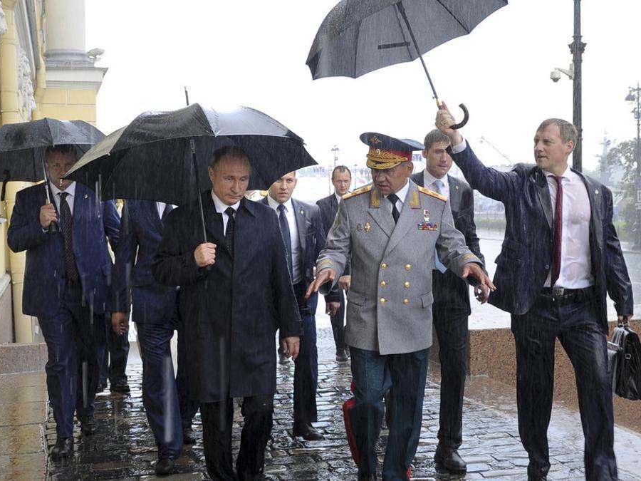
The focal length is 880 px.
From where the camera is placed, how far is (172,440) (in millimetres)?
5154

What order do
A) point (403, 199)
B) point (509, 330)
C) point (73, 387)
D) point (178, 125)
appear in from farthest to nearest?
point (509, 330)
point (73, 387)
point (403, 199)
point (178, 125)

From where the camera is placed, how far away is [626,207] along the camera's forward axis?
40.0 m

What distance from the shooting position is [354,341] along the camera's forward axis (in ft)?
15.1

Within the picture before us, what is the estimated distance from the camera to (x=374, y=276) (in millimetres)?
4602

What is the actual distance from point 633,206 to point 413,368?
1468 inches

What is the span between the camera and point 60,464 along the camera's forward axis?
17.3ft

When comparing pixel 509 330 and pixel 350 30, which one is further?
pixel 509 330

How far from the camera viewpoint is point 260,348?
421cm

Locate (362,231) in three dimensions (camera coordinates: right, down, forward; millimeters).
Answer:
(222, -46, 4667)

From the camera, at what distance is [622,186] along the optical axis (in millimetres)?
39799

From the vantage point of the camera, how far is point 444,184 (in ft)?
18.3

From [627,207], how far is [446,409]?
3730cm

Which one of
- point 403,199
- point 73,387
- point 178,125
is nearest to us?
point 178,125

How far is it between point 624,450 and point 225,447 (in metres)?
2.60

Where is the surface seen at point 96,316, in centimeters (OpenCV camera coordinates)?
(-146, 50, 578)

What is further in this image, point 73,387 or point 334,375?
point 334,375

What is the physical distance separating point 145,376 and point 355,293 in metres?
1.47

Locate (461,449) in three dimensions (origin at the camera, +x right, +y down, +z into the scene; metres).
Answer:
(0.89, 1.32, 5.54)

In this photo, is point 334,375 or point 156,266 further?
point 334,375

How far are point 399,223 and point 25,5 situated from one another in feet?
38.2

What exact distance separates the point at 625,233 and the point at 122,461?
38743 mm

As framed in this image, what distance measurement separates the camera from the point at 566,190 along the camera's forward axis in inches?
185
